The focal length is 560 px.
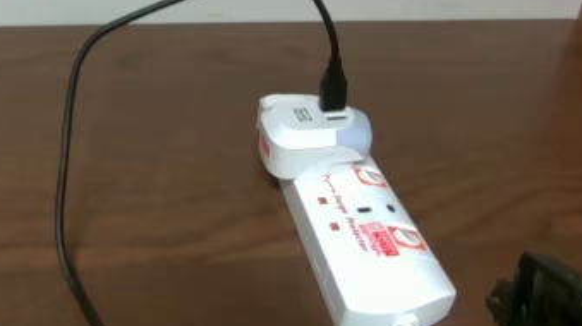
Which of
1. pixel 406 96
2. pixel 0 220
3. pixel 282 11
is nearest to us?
pixel 0 220

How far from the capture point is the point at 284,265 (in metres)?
0.338

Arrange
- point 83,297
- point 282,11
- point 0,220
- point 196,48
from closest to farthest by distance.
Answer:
point 83,297 → point 0,220 → point 196,48 → point 282,11

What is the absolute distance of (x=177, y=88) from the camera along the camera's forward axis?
1.612 ft

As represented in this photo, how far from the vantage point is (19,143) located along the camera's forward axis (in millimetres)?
399

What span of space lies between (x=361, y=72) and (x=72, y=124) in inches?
11.04

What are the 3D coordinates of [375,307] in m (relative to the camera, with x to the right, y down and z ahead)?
(0.040, 0.071, 0.291)

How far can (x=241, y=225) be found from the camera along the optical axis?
360 millimetres

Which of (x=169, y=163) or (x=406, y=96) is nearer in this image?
(x=169, y=163)

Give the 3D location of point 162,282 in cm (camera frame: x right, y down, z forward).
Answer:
(-7.3, 6.7, 31.4)

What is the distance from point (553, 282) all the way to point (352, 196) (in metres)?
0.265

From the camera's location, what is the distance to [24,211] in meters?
0.344

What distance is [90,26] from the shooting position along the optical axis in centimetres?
57.9

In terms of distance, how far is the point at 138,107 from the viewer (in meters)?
0.457

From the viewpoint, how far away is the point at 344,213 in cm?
34.1

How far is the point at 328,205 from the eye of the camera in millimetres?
345

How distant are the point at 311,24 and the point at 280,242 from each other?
35.8 cm

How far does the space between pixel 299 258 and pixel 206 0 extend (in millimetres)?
365

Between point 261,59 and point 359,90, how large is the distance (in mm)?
103

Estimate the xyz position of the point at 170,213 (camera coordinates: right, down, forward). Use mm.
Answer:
(-78, 33, 360)

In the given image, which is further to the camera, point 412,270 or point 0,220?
point 0,220

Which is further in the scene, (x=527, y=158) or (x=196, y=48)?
(x=196, y=48)

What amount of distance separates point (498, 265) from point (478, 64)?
0.295m
